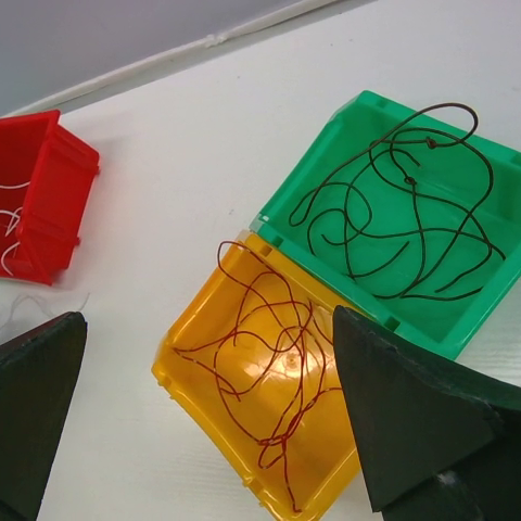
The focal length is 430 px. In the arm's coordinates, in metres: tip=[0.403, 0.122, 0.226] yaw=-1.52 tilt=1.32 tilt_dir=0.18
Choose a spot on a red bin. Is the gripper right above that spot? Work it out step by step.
Red bin: pixel (62, 165)
Spot straight below the gripper: (341, 387)
Error right in the picture: about -0.254 m
Error up in the picture: about 0.242 m
Picture right, in the arm's axes = (cos(yaw), sin(yaw)) = (cos(-1.52), sin(-1.52)) = (0.051, -0.999)
Picture up, in the arm's axes = (-sin(yaw), cos(yaw)) = (0.999, 0.051)
Move = error right * picture right + error up * picture up = -0.254 * (0.051, -0.999) + 0.242 * (0.999, 0.051) = (0.229, 0.266) m
Target = tip + move = (0.403, 0.122) + (0.229, 0.266) = (0.632, 0.388) m
Length of the move = sqrt(0.229^2 + 0.266^2) = 0.351 m
Lined up (within 0.02 m)? 0.351 >= 0.02, so no
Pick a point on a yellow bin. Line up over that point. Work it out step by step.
Yellow bin: pixel (269, 406)
Spot straight below the gripper: (341, 387)
Error right in the picture: about -0.055 m
Error up in the picture: about -0.010 m
Picture right, in the arm's axes = (cos(yaw), sin(yaw)) = (cos(-1.52), sin(-1.52)) = (0.051, -0.999)
Picture up, in the arm's axes = (-sin(yaw), cos(yaw)) = (0.999, 0.051)
Move = error right * picture right + error up * picture up = -0.055 * (0.051, -0.999) + (-0.010) * (0.999, 0.051) = (-0.013, 0.054) m
Target = tip + move = (0.403, 0.122) + (-0.013, 0.054) = (0.390, 0.176) m
Length of the move = sqrt((-0.013)^2 + 0.054^2) = 0.056 m
Lined up before moving (within 0.02 m)? 0.056 >= 0.02, so no
